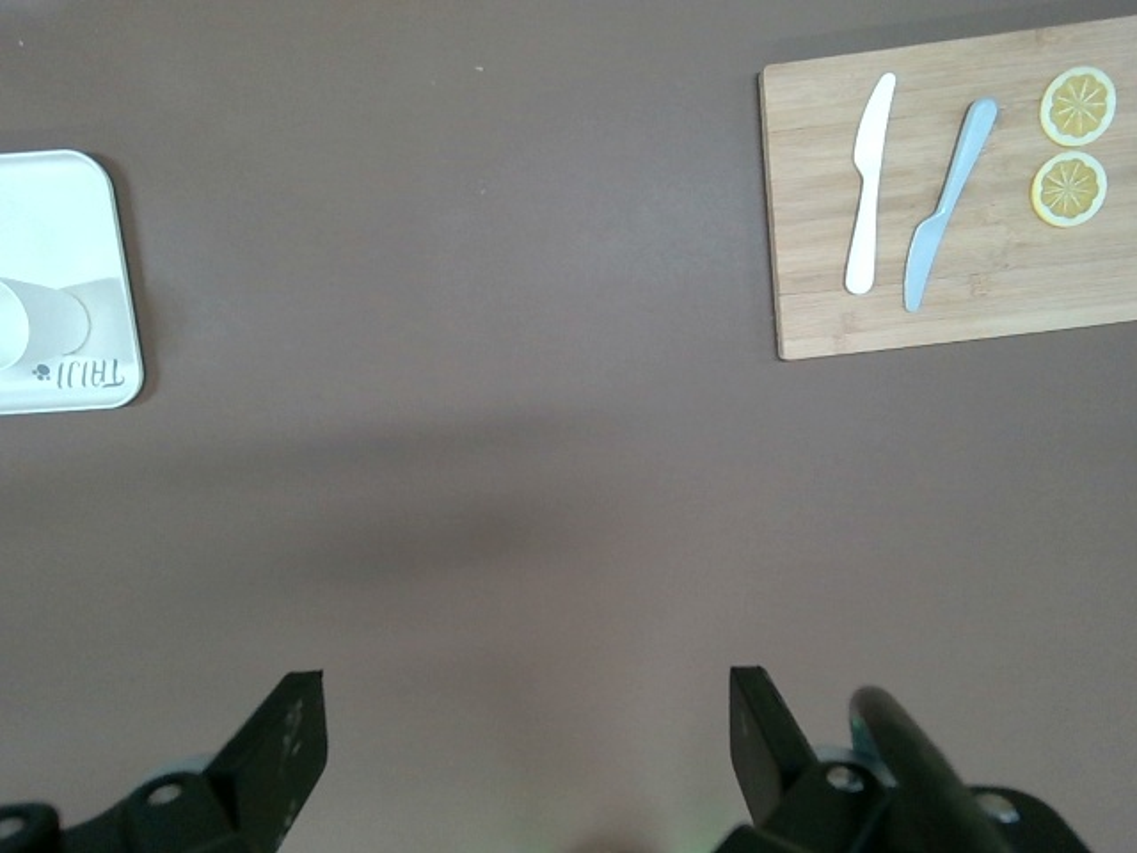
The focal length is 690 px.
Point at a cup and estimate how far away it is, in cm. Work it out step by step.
Location: (45, 324)
Opposite edges: (45, 286), (45, 359)
Size in pixels = 359 - 286 = 73 px
Actual size ≈ 6.4 cm
Depth = focal length * actual size / size in pixels = 690 * 6.4 / 73 = 60.5 cm
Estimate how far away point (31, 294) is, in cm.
59.1
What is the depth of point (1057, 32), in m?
0.55
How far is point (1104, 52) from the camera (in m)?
0.55
